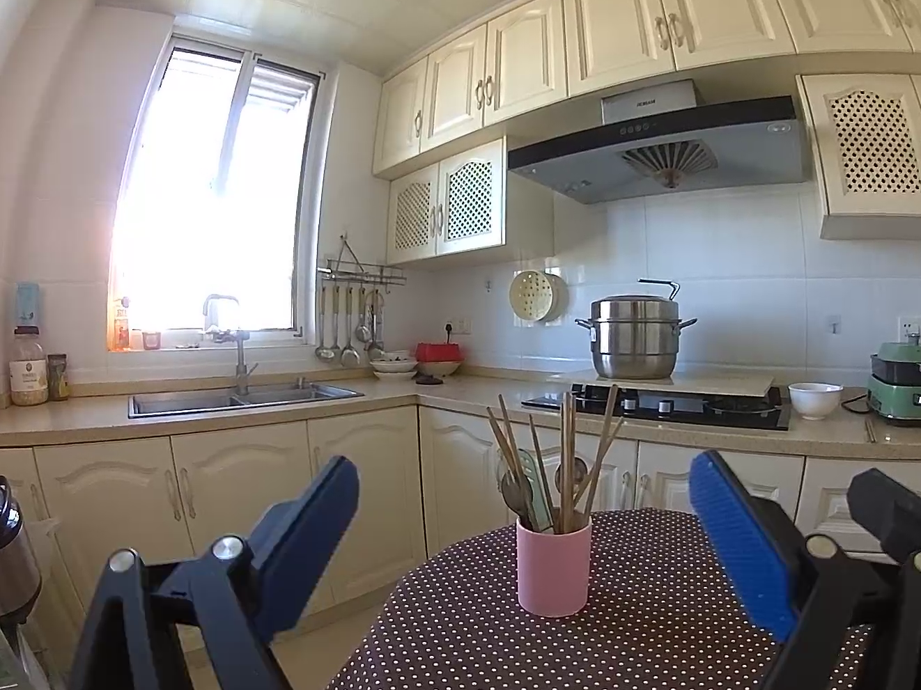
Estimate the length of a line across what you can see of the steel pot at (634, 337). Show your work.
Real size: about 33.5 cm
Edges: (590, 349), (694, 322)
Size in pixels = sqrt((694 - 590)^2 + (349 - 322)^2) = 107 px
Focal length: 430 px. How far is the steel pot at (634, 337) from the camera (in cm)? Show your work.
Depth = focal length * real size / size in pixels = 430 * 33.5 / 107 = 134.6 cm
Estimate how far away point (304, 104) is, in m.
1.686
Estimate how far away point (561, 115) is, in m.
1.376
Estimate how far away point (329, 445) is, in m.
1.196
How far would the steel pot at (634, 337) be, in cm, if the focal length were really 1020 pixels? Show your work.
Depth = focal length * real size / size in pixels = 1020 * 33.5 / 107 = 319.3 cm
